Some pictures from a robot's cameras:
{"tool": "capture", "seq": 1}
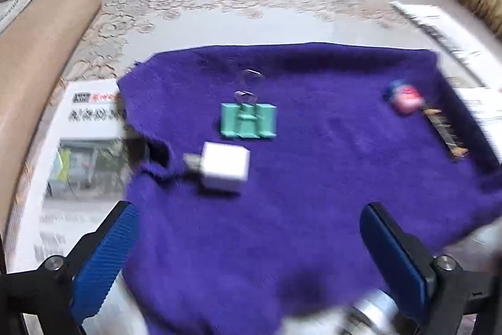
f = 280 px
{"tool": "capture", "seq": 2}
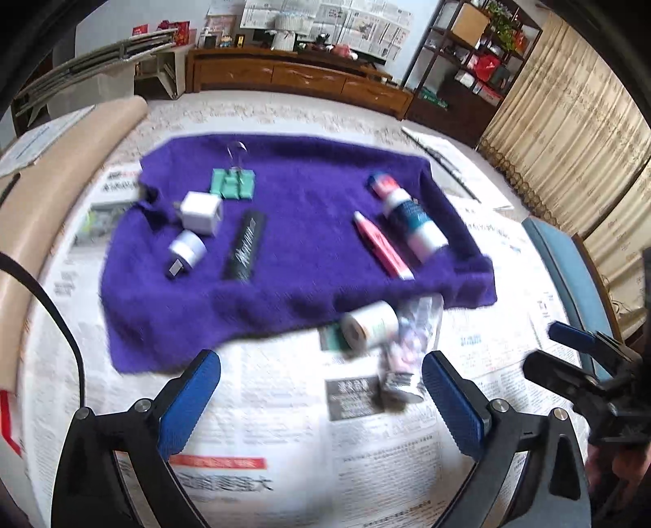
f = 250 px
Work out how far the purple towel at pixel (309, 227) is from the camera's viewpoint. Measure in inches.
About 8.7 inches
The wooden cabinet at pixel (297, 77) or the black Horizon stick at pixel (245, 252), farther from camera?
The wooden cabinet
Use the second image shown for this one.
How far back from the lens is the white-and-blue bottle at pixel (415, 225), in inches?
About 8.7 inches
